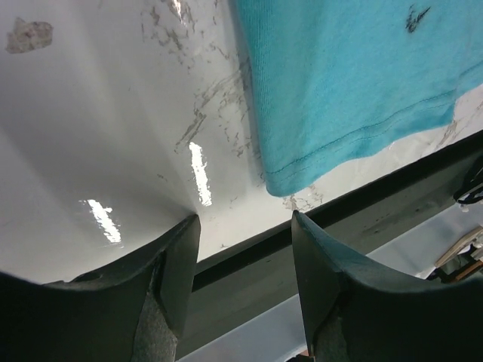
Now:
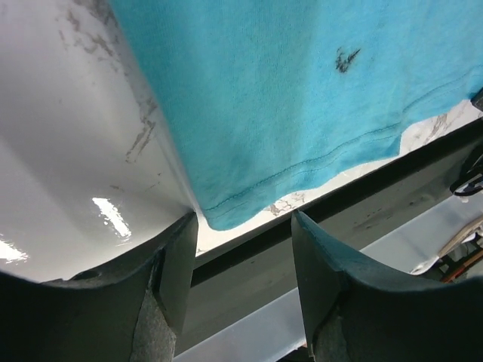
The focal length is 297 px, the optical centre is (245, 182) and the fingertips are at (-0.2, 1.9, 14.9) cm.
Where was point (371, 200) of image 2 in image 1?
[381, 204]
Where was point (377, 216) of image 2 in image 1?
[385, 221]
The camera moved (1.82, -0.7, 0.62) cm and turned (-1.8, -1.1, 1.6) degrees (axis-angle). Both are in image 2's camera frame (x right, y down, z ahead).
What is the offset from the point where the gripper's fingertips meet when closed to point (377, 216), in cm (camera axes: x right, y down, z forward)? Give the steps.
Same point in image 1: (385, 221)
Lens distortion: small
Without the rotation = (385, 221) rotated by (1.8, 1.1, -1.6) degrees = (392, 208)
Shift in x = 392 - 377 = 15 px
Pixels from centre = 392 - 245 = 147 px
Depth = (focal length * move right - pixels from centre * move ahead) / shift = (297 * 1.82 - 147 * 0.62) / 15 = (540.54 - 91.14) / 15 = 449.4 / 15 = 30.0 cm
Right of the camera = (x - centre x) * depth / focal length = (377 - 245) * 30.0 / 297 = 13.3 cm
Down from the camera = (y - centre y) * depth / focal length = (216 - 182) * 30.0 / 297 = 3.4 cm
Offset = (right, down, depth) - fingertips = (13.3, 3.4, 30.0) - (-0.2, 1.9, 14.9) = (13.5, 1.5, 15.1) cm
Would closing now pinch that exact spot? no
